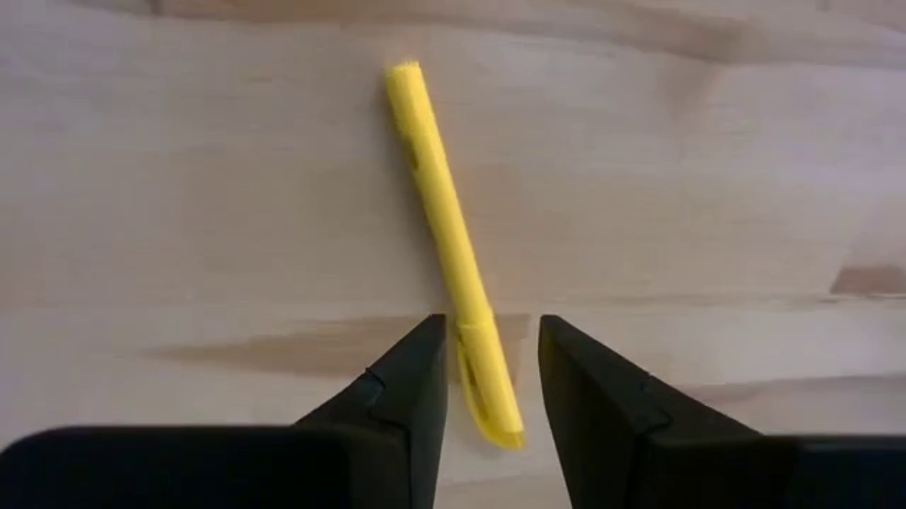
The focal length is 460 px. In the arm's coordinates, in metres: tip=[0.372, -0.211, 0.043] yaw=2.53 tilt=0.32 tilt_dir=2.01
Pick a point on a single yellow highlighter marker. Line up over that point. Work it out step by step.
Single yellow highlighter marker: pixel (449, 248)
Where the gripper would land: (455, 263)
Gap right in the image ≈ -0.002 m
Gap up in the image ≈ 0.005 m
Image right, in the arm's axes = (cos(yaw), sin(yaw)) = (cos(2.53), sin(2.53)) = (-0.819, 0.574)
Image up, in the arm's axes = (-sin(yaw), cos(yaw)) = (-0.574, -0.819)
Move = gap right × image right + gap up × image up = -0.002 × (-0.819, 0.574) + 0.005 × (-0.574, -0.819) = (-0.001, -0.005) m
New position = tip + move = (0.372, -0.211) + (-0.001, -0.005) = (0.371, -0.216) m
Distance to move = √((-0.001)² + (-0.005)²) = 0.005 m
Lined up already (within 0.02 m)? 0.005 < 0.02, so yes
